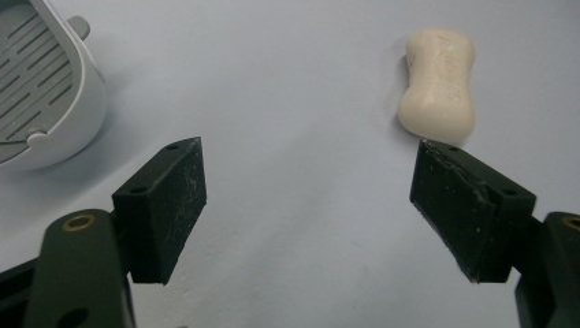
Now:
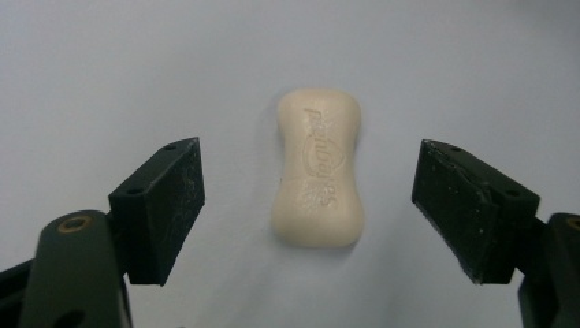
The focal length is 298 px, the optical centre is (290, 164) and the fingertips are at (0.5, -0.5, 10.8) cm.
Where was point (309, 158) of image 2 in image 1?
[440, 67]
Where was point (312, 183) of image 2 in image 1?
[441, 84]
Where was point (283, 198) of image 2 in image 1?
[412, 95]
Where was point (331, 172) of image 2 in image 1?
[456, 79]
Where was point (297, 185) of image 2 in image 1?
[428, 83]
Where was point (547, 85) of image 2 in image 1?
out of view
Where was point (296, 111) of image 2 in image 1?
[429, 36]
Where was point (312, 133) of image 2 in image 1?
[442, 52]
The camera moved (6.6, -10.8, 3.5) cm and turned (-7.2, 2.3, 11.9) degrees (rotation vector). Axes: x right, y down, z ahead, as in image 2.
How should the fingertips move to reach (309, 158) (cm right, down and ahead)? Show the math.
In image 1: (440, 67)
Lens distortion: small
Corrected for the turn = (440, 67) rotated by (7.2, -2.3, -11.9) degrees = (406, -3)
Shift in y = -3 - 158 = -161 px
Pixels from centre = -3 - 164 = -167 px
Depth = (focal length * move down - pixels from centre * move ahead) / shift = (298 * (-10.8) - (-167) * 3.5) / (-161) = (-3218.4 - (-584.5)) / (-161) = -2633.9 / (-161) = 16.4 cm
Right of the camera = (x - centre x) * depth / focal length = (309 - 290) * 16.4 / 298 = 1.0 cm
Down from the camera = (y - centre y) * depth / focal length = (158 - 164) * 16.4 / 298 = -0.3 cm
From the fingertips = (right, down, depth) - fingertips = (1.0, -0.3, 16.4) - (0.5, -0.5, 10.8) = (0.5, 0.2, 5.6) cm
Would the fingertips close on that exact spot? no
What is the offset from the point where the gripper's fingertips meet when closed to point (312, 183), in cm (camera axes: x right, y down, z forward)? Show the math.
In image 1: (441, 84)
Lens distortion: small
Corrected for the turn = (441, 84) rotated by (7.2, -2.3, -11.9) degrees = (409, 15)
Shift in y = 15 - 183 = -168 px
Pixels from centre = 15 - 164 = -149 px
Depth = (focal length * move down - pixels from centre * move ahead) / shift = (298 * (-10.8) - (-149) * 3.5) / (-168) = (-3218.4 - (-521.5)) / (-168) = -2696.9 / (-168) = 16.1 cm
Right of the camera = (x - centre x) * depth / focal length = (312 - 290) * 16.1 / 298 = 1.2 cm
Down from the camera = (y - centre y) * depth / focal length = (183 - 164) * 16.1 / 298 = 1.0 cm
From the fingertips = (right, down, depth) - fingertips = (1.2, 1.0, 16.1) - (0.5, -0.5, 10.8) = (0.7, 1.5, 5.3) cm
Would the fingertips close on that exact spot? no
